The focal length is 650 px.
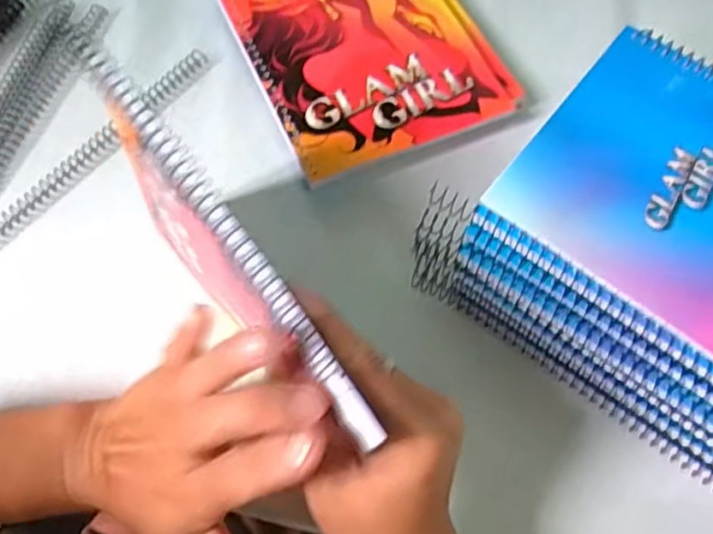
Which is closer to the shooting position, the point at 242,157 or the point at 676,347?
the point at 676,347

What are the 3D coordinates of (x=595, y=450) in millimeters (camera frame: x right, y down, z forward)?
(131, 101, 369)

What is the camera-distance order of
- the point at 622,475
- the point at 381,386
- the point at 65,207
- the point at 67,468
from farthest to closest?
the point at 65,207, the point at 622,475, the point at 67,468, the point at 381,386

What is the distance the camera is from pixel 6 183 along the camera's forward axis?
1.361 ft

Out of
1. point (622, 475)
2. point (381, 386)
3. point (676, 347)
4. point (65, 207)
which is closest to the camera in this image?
point (381, 386)

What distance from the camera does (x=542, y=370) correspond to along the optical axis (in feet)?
1.251

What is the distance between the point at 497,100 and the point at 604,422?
0.690 ft

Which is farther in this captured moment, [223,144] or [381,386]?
[223,144]

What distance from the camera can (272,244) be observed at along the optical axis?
38.0 centimetres

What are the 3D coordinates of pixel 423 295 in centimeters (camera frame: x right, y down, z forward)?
(4.0, 1.7, 39.6)

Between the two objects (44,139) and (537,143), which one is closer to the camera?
(537,143)

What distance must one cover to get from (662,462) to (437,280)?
157mm

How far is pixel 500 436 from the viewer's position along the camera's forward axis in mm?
369

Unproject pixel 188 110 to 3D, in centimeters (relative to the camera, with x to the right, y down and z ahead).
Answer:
(-11.7, -10.9, 44.5)

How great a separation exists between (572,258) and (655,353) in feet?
0.195

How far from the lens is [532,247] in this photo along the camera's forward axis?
0.328 m

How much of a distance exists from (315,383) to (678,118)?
9.86 inches

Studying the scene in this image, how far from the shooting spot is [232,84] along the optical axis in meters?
0.457

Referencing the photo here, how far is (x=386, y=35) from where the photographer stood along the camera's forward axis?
44.9 cm

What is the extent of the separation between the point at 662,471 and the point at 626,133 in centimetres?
18.5

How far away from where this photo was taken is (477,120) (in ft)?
1.403

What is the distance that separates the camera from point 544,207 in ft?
1.088

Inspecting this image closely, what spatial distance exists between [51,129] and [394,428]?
33.5 centimetres
